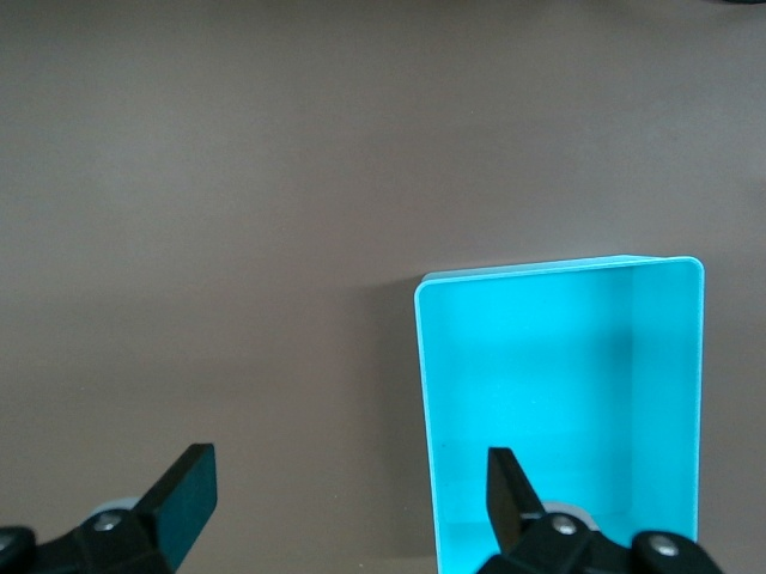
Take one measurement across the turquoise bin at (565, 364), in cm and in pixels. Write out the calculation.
True span: about 26.2 cm
Opposite edges: (427, 424), (700, 400)
Apparent span = sqrt((700 - 427)^2 + (424 - 400)^2) = 274 px
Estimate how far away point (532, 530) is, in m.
0.105
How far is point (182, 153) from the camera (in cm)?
47.2
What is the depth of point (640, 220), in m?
0.467
